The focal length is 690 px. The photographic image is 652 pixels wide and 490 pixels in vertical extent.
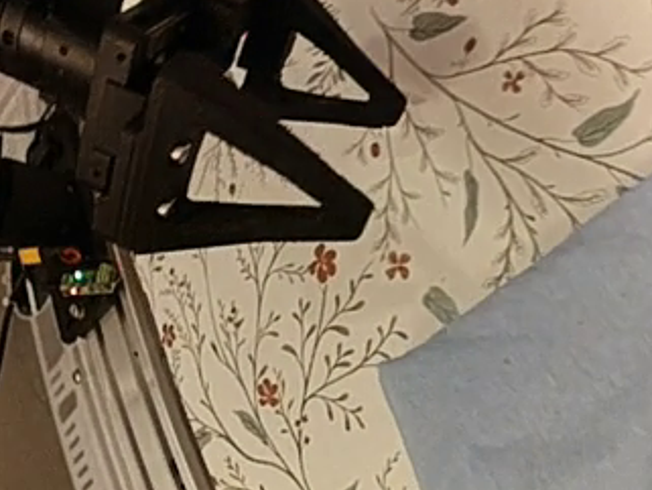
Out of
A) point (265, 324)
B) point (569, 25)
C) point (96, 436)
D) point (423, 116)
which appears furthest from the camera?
point (96, 436)

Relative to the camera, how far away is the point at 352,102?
30.4 centimetres

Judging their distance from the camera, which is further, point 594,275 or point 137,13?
point 594,275

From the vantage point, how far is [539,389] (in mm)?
254

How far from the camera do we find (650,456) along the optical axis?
0.706ft

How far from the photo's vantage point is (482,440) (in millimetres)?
263

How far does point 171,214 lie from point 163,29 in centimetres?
6.0

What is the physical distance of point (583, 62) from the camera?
28.8cm

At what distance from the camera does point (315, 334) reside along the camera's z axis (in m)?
0.356

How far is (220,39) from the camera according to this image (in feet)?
0.813

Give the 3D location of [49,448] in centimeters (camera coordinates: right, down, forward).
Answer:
(-21.9, 15.7, 49.9)

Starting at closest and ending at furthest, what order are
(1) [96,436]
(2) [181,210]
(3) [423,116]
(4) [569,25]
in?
(2) [181,210]
(4) [569,25]
(3) [423,116]
(1) [96,436]

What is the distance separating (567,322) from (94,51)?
0.202m

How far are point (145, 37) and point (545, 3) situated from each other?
196mm

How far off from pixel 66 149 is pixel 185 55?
1.224 ft

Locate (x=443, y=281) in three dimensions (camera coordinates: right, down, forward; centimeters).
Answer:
(5.4, 1.7, 31.5)

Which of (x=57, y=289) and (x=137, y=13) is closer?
(x=137, y=13)

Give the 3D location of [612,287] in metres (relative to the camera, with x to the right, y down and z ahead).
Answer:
(0.108, 0.017, 0.246)

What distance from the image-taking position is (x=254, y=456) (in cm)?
37.0

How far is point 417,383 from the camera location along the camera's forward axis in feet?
0.934

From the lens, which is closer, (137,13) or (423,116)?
(137,13)

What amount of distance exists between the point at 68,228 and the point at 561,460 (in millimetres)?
386
